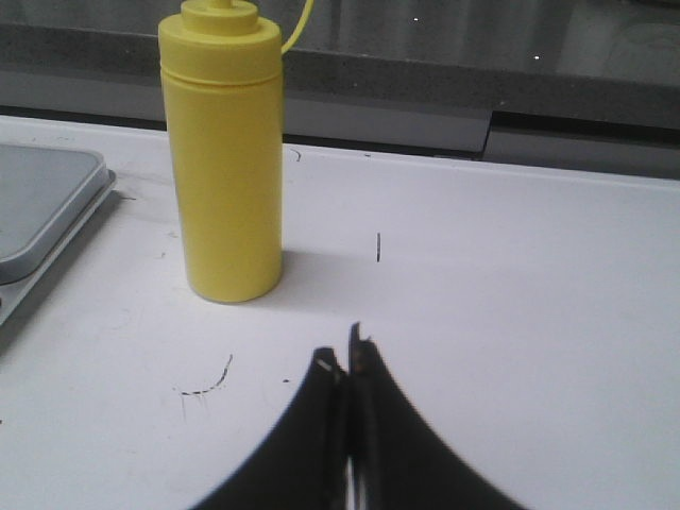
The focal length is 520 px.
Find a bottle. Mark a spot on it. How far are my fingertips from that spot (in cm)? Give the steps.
Where the fingertips would meet: at (350, 386), depth ≈ 11.7 cm
Bottle: at (220, 50), depth ≈ 24.2 cm
Forward = object depth - fingertip depth = 24.2 - 11.7 = 12.5 cm
Right of the fingertips ≈ -5.6 cm
Down from the fingertips ≈ -12.0 cm
Total distance = √(forward² + right² + down²) = √(12.5² + (-5.6)² + (-12.0)²) = 18.2 cm
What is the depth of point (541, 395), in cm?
29.2
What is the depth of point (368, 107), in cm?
50.4
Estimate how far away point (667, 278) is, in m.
0.391
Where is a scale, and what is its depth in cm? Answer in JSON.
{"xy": [53, 188], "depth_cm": 36.5}
